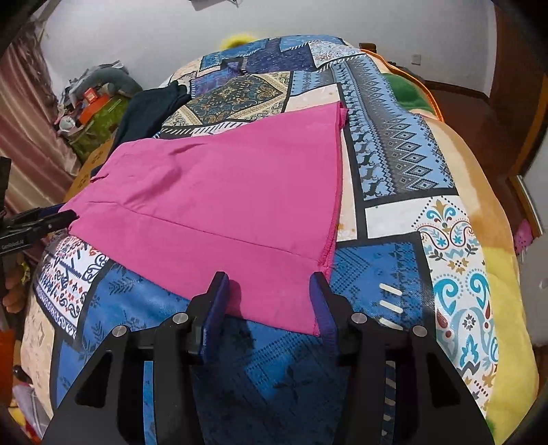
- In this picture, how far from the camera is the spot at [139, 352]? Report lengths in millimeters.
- 61 millimeters
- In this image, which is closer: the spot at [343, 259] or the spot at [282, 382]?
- the spot at [282, 382]
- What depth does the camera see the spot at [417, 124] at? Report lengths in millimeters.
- 149 millimeters
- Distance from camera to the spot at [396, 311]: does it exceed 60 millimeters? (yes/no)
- yes
